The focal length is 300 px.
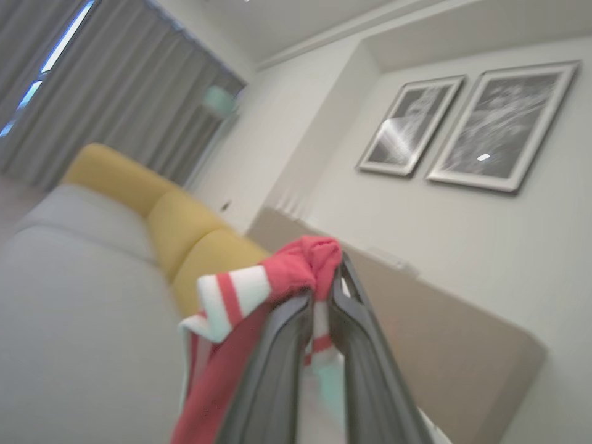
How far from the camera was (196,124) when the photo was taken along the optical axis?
3457 millimetres

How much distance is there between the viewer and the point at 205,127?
3.506m

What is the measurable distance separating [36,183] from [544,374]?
3.807 m

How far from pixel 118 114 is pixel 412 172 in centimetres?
291.1

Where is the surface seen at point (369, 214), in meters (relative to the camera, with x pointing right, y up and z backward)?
(0.391, 0.038, -1.584)

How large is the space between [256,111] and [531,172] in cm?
237.0

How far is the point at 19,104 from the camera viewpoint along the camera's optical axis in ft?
8.824

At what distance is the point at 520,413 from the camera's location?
76.4cm

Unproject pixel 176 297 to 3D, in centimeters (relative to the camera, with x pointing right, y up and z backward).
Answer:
(-53.6, -34.1, -137.9)

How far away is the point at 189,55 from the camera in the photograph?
3256 mm

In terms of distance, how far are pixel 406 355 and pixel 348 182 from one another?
1.194m

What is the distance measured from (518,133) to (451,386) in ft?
3.425

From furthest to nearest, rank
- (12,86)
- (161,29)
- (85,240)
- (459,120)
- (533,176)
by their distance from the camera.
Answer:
(161,29), (12,86), (459,120), (85,240), (533,176)

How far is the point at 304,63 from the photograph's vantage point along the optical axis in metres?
2.588

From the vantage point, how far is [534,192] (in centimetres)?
103.0

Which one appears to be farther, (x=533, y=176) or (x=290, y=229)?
(x=290, y=229)

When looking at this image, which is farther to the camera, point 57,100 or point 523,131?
point 57,100

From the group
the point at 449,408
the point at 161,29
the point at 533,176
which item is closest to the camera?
the point at 449,408

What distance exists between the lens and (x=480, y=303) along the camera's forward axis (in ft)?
3.230

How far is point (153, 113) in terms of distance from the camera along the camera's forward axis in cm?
322.1

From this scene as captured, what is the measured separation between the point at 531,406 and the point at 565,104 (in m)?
1.122

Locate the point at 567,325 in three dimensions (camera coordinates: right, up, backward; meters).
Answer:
(0.790, -0.303, -0.785)
